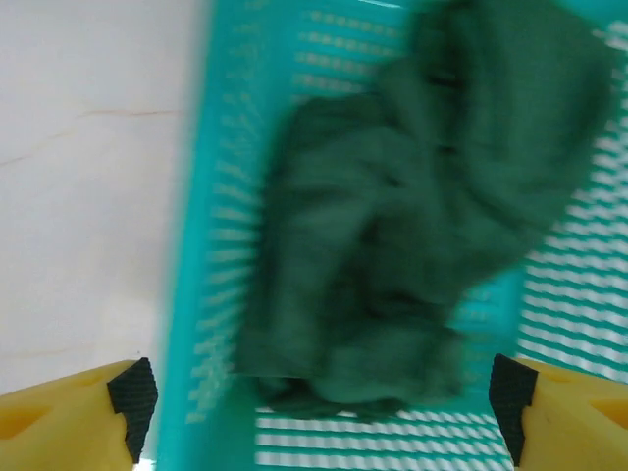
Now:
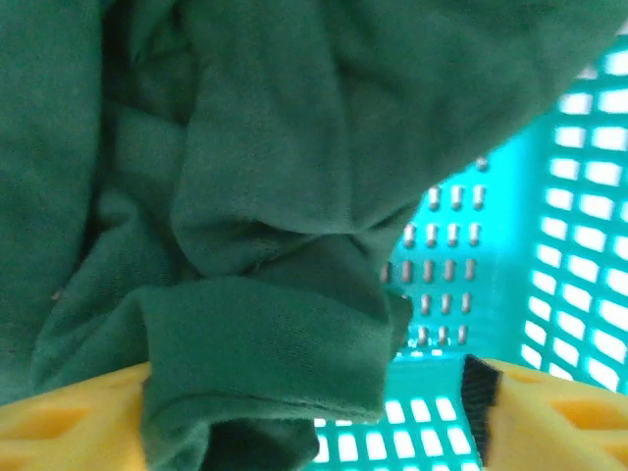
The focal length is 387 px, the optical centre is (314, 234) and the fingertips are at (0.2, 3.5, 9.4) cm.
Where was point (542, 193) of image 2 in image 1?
[521, 297]
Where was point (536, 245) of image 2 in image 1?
[519, 324]
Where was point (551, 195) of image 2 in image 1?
[526, 299]
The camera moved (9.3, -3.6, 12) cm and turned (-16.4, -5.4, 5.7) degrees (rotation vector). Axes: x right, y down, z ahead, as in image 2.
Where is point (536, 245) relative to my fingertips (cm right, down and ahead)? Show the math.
Match in image 1: (519, 324)
Lens distortion: small
With the camera's turn undone = (519, 324) rotated by (16.4, 5.4, -5.7) degrees = (567, 190)
Disparity in y = 190 - 245 = -55 px
Pixels from centre = 190 - 234 = -44 px
Depth = (focal length * move down - pixels from centre * move ahead) / disparity = (387 * (-3.6) - (-44) * 12) / (-55) = (-1393.2 - (-528)) / (-55) = -865.2 / (-55) = 15.7 cm
Right of the camera = (x - centre x) * depth / focal length = (536 - 314) * 15.7 / 387 = 9.0 cm
Down from the camera = (y - centre y) * depth / focal length = (245 - 234) * 15.7 / 387 = 0.4 cm
From the fingertips = (right, down, depth) - fingertips = (9.0, 0.4, 15.7) - (0.2, 3.5, 9.4) = (8.8, -3.1, 6.3) cm
Would closing now pinch that exact spot? no
